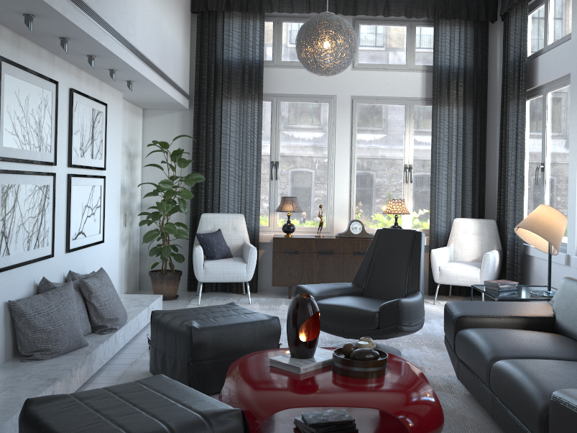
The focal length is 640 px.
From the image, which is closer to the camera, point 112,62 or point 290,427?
point 290,427

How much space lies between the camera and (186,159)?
672cm

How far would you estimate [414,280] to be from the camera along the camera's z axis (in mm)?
4316

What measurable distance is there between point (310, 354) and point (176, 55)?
12.6 ft

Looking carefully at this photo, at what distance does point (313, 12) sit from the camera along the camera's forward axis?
21.8 feet

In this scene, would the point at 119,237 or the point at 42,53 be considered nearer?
the point at 42,53

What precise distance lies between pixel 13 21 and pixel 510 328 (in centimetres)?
308

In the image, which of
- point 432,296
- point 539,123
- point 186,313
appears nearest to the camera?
point 186,313

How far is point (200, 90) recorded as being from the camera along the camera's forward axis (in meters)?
6.59

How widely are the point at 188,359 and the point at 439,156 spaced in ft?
13.3

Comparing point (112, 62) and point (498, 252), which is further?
point (498, 252)

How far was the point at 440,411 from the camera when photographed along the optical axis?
2589 mm

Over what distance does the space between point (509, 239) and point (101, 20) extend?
4198 mm

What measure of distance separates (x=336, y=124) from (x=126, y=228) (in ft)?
7.81

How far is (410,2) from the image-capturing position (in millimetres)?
6473

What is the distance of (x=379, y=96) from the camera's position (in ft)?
21.9

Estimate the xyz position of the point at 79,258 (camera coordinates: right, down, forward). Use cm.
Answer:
(-147, 29, 457)

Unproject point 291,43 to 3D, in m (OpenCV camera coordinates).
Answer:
(0.03, -1.83, 6.68)

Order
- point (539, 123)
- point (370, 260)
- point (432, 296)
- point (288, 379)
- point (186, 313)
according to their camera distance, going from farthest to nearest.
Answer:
point (432, 296) → point (539, 123) → point (370, 260) → point (186, 313) → point (288, 379)

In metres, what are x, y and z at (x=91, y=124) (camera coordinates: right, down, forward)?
(-1.43, -0.67, 4.67)

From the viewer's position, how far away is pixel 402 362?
9.87ft

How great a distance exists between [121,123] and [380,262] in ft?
8.48

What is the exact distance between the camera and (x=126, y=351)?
4295 millimetres
